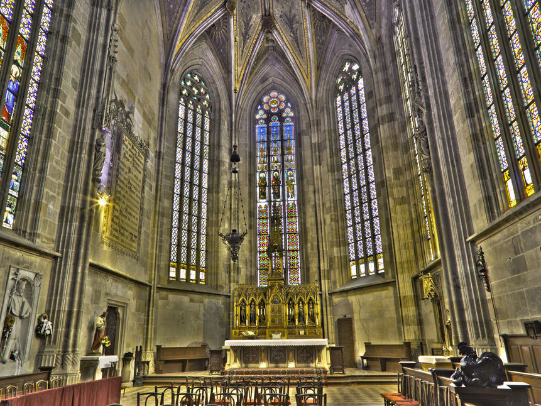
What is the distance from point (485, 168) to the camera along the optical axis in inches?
348

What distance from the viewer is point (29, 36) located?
9.34m

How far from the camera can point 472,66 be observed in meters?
9.30

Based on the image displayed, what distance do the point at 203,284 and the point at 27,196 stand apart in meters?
9.67

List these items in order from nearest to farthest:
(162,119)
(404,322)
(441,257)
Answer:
(441,257) < (404,322) < (162,119)

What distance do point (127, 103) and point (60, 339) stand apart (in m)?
7.75

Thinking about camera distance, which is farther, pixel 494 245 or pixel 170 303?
pixel 170 303

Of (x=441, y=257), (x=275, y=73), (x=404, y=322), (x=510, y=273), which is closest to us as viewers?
(x=510, y=273)

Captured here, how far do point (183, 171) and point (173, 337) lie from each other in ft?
23.3

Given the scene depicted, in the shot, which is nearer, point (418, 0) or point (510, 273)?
point (510, 273)

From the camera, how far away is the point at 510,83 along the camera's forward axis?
24.8 feet

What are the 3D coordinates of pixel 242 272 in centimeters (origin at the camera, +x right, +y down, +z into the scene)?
(-130, 324, 1858)

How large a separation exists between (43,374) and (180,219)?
10.3 meters

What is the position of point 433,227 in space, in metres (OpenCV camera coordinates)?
(4.96, 0.76, 12.34)

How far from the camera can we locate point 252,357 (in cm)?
1354

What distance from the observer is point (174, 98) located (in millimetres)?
18016

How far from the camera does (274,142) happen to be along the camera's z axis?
2110cm

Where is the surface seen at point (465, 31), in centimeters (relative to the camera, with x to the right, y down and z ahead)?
(458, -404, 955)

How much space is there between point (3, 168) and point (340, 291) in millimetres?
13156

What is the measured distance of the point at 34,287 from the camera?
8615 millimetres

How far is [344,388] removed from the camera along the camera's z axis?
38.6ft

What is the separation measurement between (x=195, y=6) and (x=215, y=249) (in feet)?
36.2
